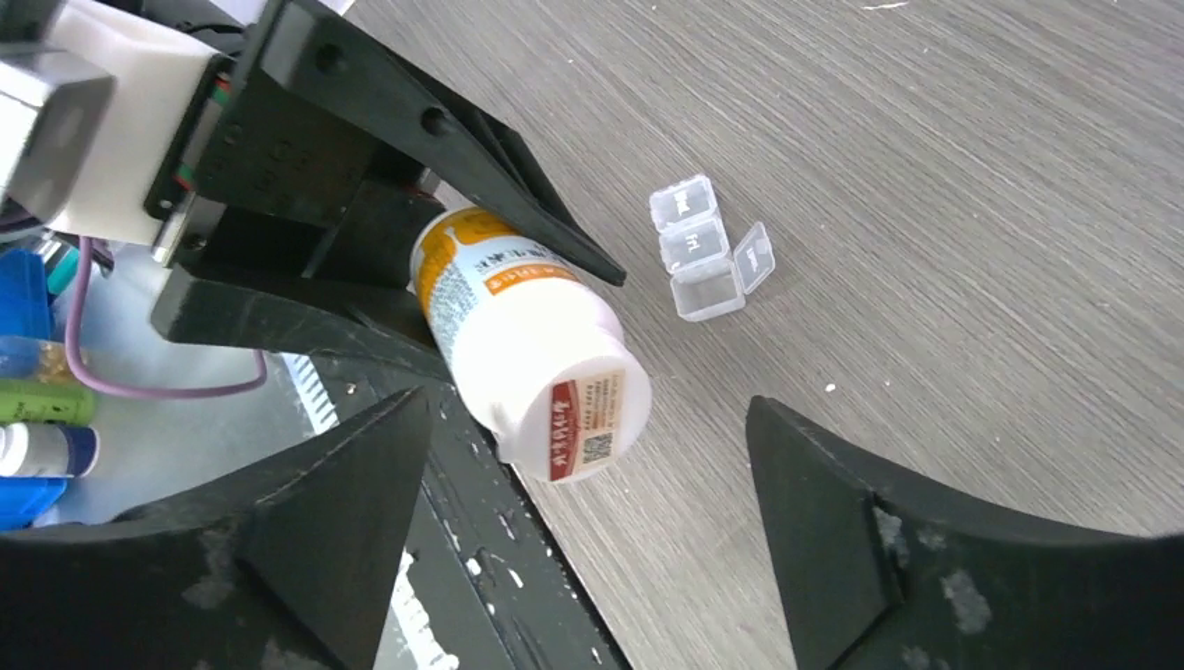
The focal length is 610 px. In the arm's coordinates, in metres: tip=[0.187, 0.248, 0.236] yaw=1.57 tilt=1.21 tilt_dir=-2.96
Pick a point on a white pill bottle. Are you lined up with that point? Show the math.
White pill bottle: pixel (549, 376)
Going straight down, the gripper lands at: (583, 405)
Error right in the picture ≈ -0.003 m
Error up in the picture ≈ 0.005 m
Picture right, in the arm's axes = (cos(yaw), sin(yaw)) = (cos(1.57), sin(1.57)) = (0.001, 1.000)
Picture up, in the arm's axes = (-sin(yaw), cos(yaw)) = (-1.000, 0.001)
Move = error right × picture right + error up × picture up = -0.003 × (0.001, 1.000) + 0.005 × (-1.000, 0.001) = (-0.005, -0.003) m
Goal = tip + move = (0.187, 0.248) + (-0.005, -0.003) = (0.182, 0.245) m
Distance to move = √((-0.005)² + (-0.003)²) = 0.006 m
Lined up (within 0.02 m)? 0.006 < 0.02, so yes
